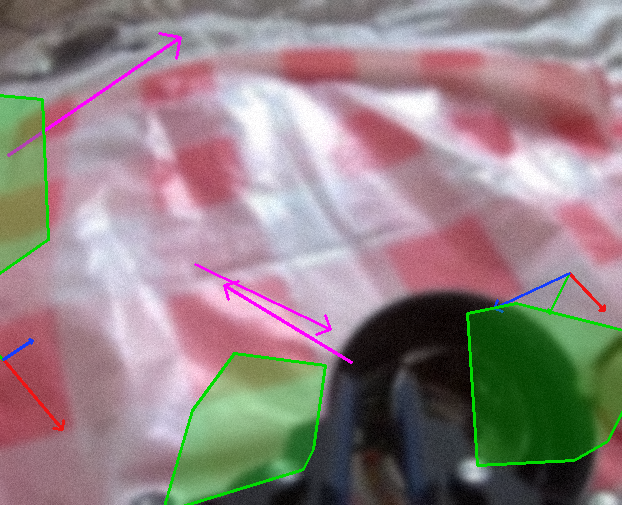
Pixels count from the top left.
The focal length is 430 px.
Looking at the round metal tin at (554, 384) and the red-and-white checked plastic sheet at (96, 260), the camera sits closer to the round metal tin.
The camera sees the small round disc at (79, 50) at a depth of 0.387 m.
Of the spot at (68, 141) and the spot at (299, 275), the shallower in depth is the spot at (299, 275).
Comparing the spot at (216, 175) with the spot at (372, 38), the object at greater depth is the spot at (372, 38).
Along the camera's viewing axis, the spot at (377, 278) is 0.214 m out.
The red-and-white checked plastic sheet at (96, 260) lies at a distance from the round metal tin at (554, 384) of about 0.210 m.
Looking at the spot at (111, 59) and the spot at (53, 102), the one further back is the spot at (111, 59).
